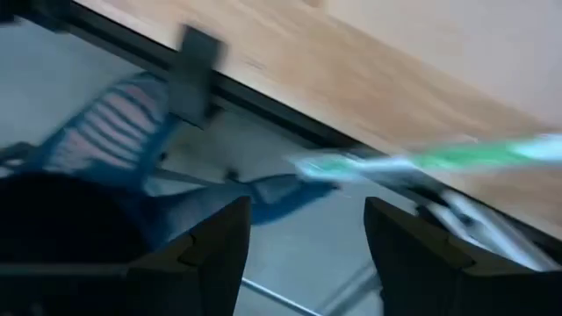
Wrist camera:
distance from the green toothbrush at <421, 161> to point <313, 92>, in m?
Roughly 0.073 m.
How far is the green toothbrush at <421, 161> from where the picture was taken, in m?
Roughly 0.163 m.
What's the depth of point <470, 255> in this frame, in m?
Roughly 0.063 m.
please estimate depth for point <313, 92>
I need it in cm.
Roughly 16.0 cm.
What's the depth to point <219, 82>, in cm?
Roughly 16.9 cm.
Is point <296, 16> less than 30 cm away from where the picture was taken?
Yes.
